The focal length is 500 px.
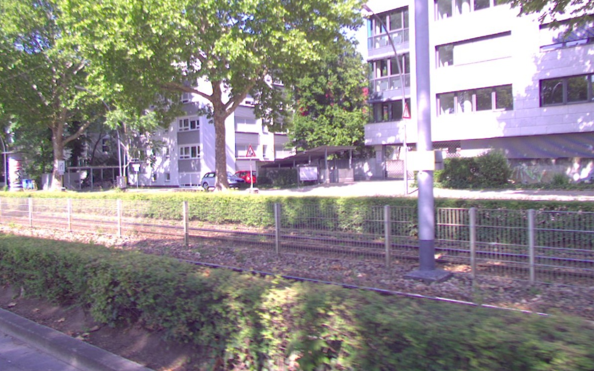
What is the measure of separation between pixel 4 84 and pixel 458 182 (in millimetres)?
35971

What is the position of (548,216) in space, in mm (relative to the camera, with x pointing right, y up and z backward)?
(4369, -528, -8710)

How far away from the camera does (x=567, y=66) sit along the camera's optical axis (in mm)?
29224

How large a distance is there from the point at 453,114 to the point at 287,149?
25.3 metres

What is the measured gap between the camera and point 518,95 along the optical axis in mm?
31153

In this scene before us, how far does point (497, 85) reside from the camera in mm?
31984

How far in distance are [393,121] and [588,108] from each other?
1298 centimetres

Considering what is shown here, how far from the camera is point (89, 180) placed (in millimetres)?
61892

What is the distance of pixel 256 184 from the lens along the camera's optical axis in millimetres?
36931

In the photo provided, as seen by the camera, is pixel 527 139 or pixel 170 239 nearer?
pixel 170 239

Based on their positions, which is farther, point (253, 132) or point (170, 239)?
point (253, 132)

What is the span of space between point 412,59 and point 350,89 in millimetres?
48093

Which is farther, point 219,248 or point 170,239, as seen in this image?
point 170,239

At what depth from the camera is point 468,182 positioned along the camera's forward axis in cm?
2531

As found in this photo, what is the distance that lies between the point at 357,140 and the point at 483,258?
46416 millimetres

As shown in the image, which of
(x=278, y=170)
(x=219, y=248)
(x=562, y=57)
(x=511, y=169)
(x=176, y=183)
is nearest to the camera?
(x=219, y=248)

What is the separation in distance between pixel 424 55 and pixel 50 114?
4635cm

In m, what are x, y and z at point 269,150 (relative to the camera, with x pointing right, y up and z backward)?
(-3.20, 3.95, -58.26)

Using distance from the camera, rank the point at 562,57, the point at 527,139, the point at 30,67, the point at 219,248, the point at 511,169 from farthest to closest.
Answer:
the point at 30,67
the point at 527,139
the point at 562,57
the point at 511,169
the point at 219,248

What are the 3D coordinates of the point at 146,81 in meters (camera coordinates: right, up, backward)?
(-8.34, 5.58, -27.48)

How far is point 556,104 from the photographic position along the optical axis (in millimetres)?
30032

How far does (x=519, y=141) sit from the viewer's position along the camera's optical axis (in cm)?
3180

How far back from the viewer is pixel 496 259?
7.75 metres
